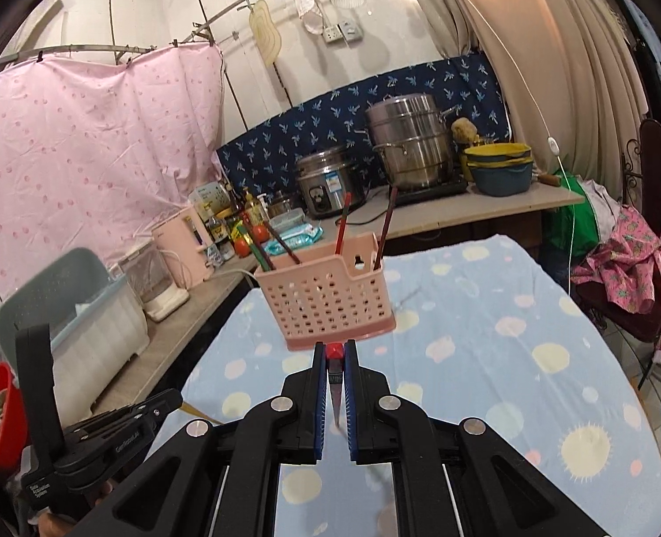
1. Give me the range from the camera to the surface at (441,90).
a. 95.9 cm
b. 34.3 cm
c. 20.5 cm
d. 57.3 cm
a
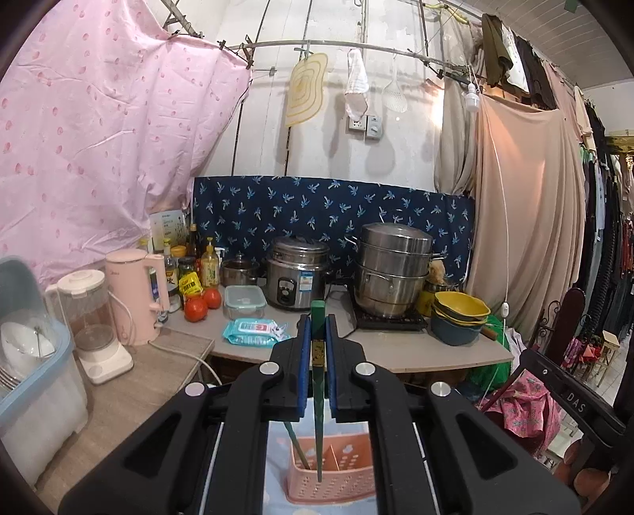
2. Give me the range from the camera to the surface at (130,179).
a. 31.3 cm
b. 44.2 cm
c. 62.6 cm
c
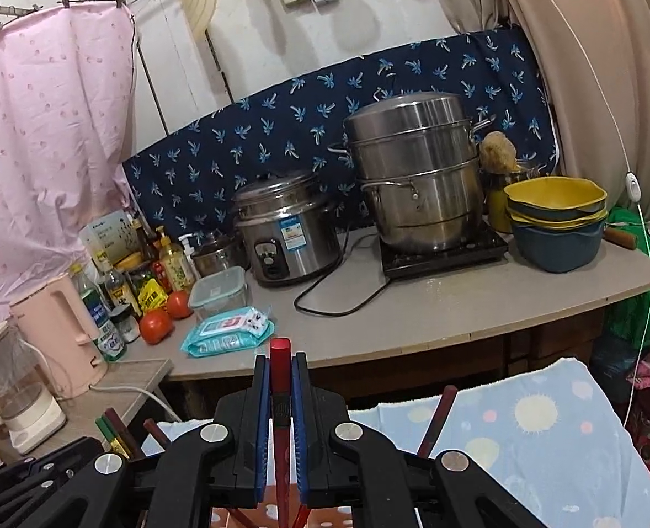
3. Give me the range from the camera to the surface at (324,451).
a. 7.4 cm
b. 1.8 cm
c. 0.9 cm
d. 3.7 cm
a
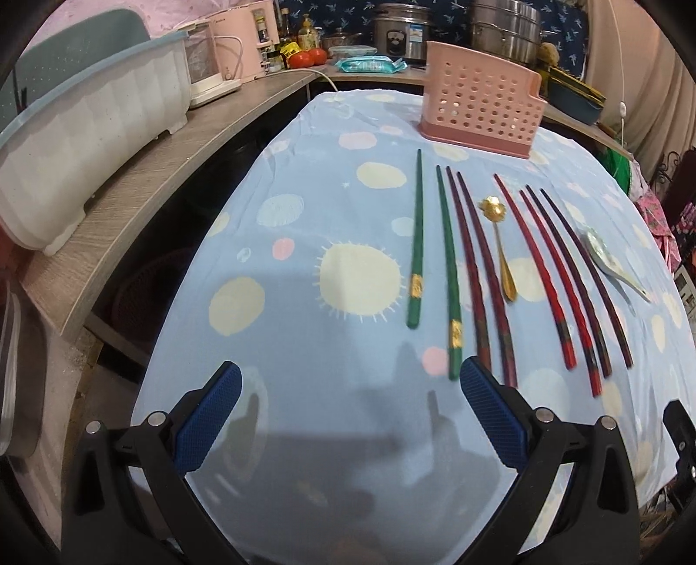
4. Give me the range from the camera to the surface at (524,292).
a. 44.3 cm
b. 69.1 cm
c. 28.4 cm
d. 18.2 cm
d
